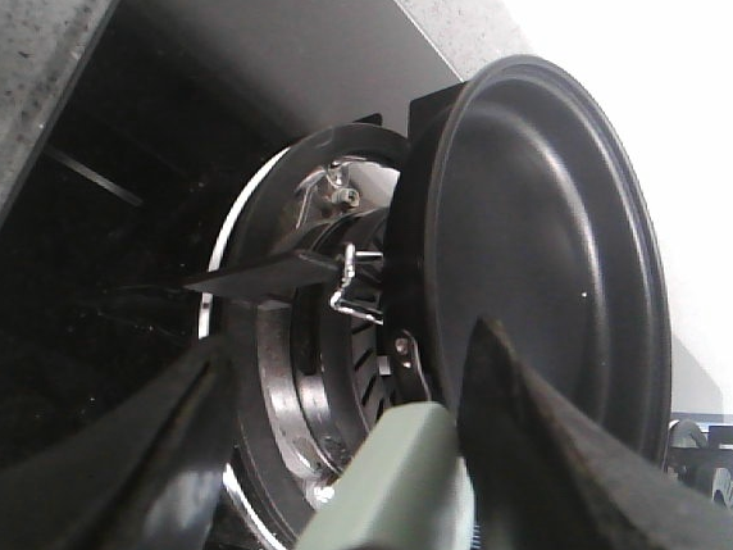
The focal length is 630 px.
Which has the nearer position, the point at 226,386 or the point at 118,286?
the point at 226,386

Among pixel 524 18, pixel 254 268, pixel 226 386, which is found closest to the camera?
pixel 226 386

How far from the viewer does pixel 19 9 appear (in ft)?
0.562

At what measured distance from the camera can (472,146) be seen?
22.4cm

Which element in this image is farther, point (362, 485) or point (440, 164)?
point (440, 164)

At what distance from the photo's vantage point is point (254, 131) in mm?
227

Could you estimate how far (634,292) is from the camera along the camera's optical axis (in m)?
0.272

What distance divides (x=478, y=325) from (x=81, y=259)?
11.6 centimetres

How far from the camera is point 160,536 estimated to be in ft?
0.275

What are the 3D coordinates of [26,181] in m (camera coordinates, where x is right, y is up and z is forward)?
(-0.090, 0.025, 0.167)

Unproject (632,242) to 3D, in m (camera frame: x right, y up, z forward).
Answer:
(0.113, 0.014, 0.268)

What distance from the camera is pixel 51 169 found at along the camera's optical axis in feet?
0.563

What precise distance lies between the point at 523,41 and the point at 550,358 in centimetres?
26.3

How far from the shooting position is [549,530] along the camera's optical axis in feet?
0.280

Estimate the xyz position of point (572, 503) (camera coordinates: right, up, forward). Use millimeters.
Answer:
(25, -28, 79)

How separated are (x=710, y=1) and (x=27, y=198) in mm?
403

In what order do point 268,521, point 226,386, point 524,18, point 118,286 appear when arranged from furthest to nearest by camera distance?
point 524,18 → point 268,521 → point 118,286 → point 226,386

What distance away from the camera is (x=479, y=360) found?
0.375ft

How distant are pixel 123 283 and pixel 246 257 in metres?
0.038

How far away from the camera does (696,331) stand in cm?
69.4

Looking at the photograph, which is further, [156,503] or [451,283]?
[451,283]

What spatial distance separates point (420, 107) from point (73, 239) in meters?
0.161
